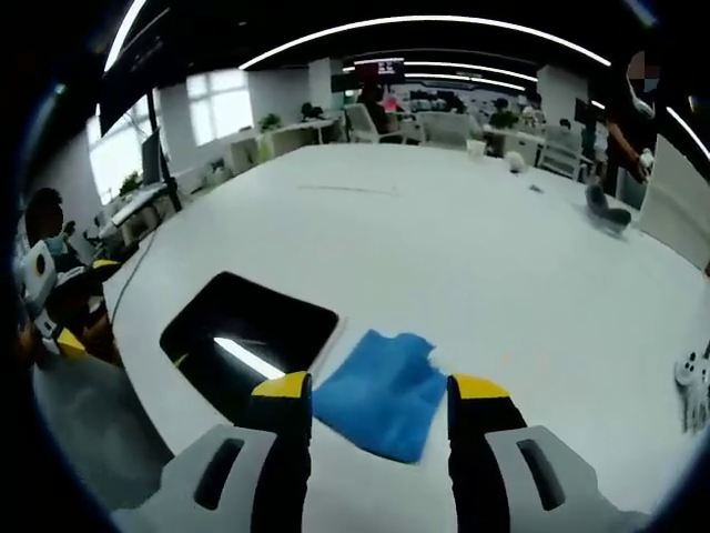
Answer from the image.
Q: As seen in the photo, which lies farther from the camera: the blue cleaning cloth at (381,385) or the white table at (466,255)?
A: the white table
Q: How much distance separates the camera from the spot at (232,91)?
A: 333.9cm
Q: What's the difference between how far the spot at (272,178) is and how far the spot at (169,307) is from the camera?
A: 44.1cm
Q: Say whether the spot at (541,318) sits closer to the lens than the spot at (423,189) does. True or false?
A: true
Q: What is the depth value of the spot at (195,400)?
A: 16.7cm
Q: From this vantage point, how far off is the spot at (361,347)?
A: 21.3cm
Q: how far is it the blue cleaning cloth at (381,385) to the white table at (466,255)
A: 22.9cm
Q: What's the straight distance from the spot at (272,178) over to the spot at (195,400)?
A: 72.5cm
